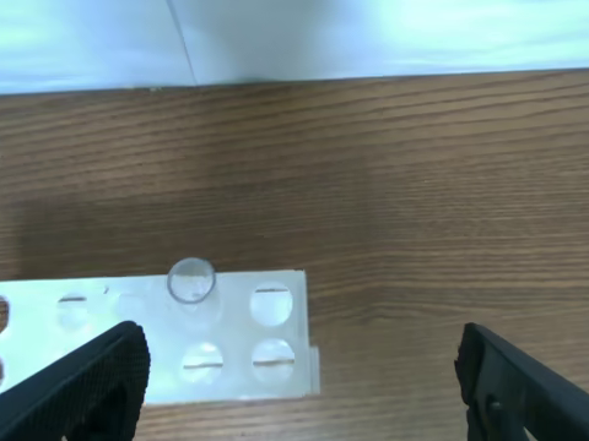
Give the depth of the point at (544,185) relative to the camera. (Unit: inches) 11.6 in, roughly.
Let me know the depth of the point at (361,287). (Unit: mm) About 271 mm from the camera.
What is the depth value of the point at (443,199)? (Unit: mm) Roughly 288 mm.
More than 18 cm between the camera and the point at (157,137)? Yes
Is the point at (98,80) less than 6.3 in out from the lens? No
